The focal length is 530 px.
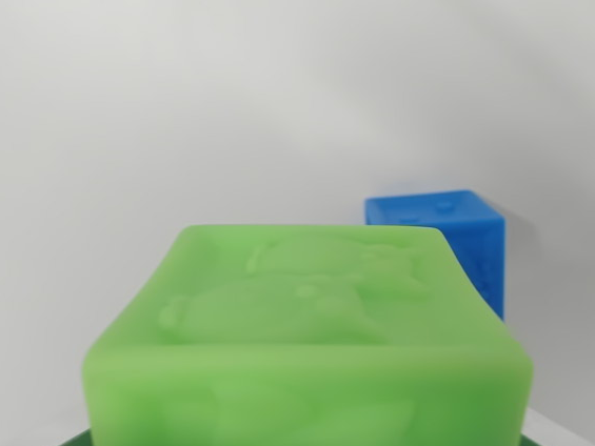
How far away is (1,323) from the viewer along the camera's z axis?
0.29 metres

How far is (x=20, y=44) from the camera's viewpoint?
25.1 centimetres

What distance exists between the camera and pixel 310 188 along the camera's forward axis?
0.27 m

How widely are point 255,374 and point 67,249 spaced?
23.7 centimetres

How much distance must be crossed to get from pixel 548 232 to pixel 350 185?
0.10m

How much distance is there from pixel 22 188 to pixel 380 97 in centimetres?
18.0

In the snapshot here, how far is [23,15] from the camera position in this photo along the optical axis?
24.8 cm

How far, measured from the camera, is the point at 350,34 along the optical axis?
0.25 meters

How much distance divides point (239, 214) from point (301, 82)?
0.07 metres

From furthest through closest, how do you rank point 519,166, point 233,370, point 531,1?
point 519,166, point 531,1, point 233,370

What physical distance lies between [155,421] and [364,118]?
20.8cm

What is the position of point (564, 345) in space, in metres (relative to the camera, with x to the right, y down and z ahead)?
(0.145, 0.067, 0.286)

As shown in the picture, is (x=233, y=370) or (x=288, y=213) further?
(x=288, y=213)

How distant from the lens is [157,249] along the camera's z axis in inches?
10.87

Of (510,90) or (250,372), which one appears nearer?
(250,372)

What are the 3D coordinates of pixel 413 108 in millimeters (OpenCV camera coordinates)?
(56, -55, 255)

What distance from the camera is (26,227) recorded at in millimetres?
274

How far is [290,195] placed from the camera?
268 mm

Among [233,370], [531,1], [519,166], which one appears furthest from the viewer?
[519,166]

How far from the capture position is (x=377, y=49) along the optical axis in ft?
0.81

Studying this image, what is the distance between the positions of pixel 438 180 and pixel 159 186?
13.9 centimetres

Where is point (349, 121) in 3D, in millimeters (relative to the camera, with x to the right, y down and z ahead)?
(25, -49, 258)
